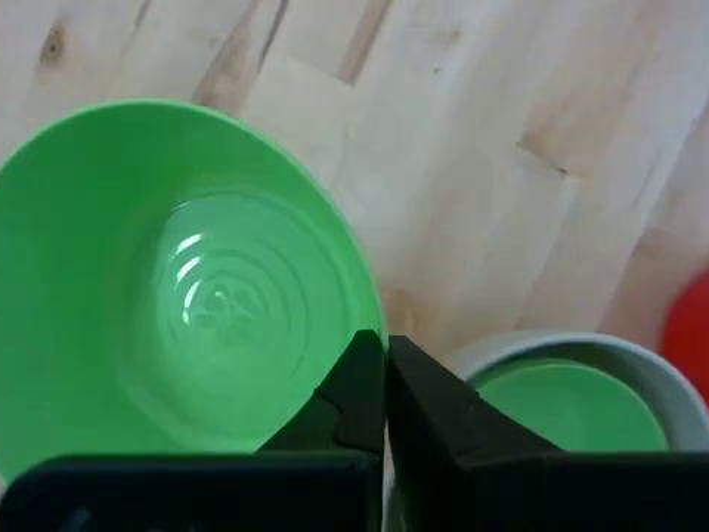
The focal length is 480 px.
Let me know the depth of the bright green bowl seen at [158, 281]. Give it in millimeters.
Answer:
143
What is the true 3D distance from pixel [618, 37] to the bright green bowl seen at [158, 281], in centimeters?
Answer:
25.6
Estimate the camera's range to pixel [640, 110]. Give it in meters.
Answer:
0.260
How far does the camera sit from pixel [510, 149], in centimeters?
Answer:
24.8
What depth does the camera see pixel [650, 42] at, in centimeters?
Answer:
25.6
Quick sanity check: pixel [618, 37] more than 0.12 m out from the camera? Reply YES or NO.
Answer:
YES
